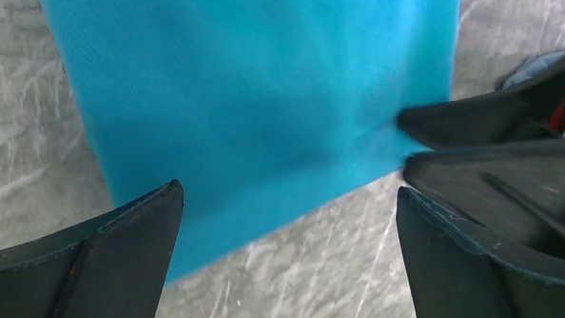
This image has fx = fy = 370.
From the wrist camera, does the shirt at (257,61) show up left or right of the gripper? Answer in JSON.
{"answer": "left"}
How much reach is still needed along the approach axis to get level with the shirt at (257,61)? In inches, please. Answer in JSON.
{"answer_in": 2.7}
